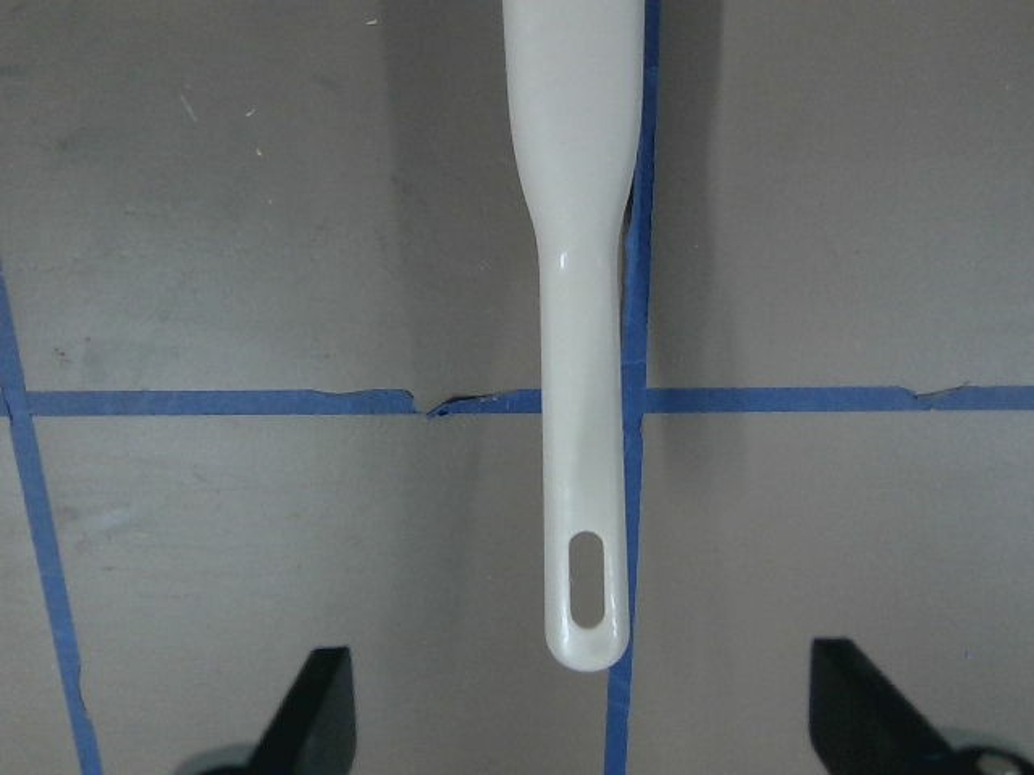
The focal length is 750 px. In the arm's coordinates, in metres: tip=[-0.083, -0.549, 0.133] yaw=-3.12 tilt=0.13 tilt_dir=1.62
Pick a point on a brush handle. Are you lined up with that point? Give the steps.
Brush handle: at (572, 49)
Spot straight below the gripper: (562, 543)
Error right in the image ≈ 0.005 m
Error up in the image ≈ 0.137 m
Image right, in the arm's axes = (cos(yaw), sin(yaw)) = (cos(-3.12), sin(-3.12)) = (-1.000, -0.022)
Image up, in the arm's axes = (-sin(yaw), cos(yaw)) = (0.022, -1.000)
Move = error right × image right + error up × image up = 0.005 × (-1.000, -0.022) + 0.137 × (0.022, -1.000) = (-0.002, -0.137) m
Goal = tip + move = (-0.083, -0.549) + (-0.002, -0.137) = (-0.085, -0.686) m
Distance to move = √((-0.002)² + (-0.137)²) = 0.137 m
Lined up (within 0.02 m)? 0.137 ≥ 0.02, so no
